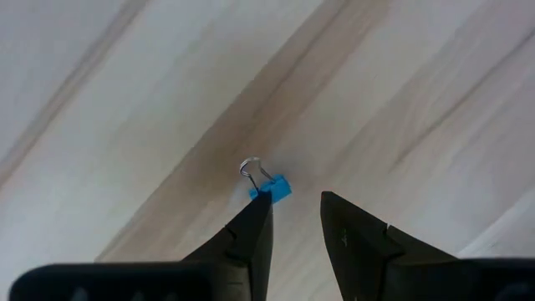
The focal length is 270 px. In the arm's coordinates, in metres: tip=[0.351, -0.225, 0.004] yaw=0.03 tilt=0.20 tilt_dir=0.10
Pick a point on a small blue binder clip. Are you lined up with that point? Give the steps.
Small blue binder clip: at (269, 187)
Going straight down, the gripper lands at: (295, 200)
Error right in the image ~ -0.011 m
Error up in the image ~ 0.007 m
Image right, in the arm's axes = (cos(yaw), sin(yaw)) = (cos(0.03), sin(0.03)) = (1.000, 0.030)
Image up, in the arm's axes = (-sin(yaw), cos(yaw)) = (-0.030, 1.000)
Move = error right * image right + error up * image up = -0.011 * (1.000, 0.030) + 0.007 * (-0.030, 1.000) = (-0.011, 0.007) m
Goal = tip + move = (0.351, -0.225) + (-0.011, 0.007) = (0.340, -0.218) m
Length of the move = sqrt((-0.011)**2 + 0.007**2) = 0.013 m
Lined up (within 0.02 m)? 0.013 < 0.02, so yes
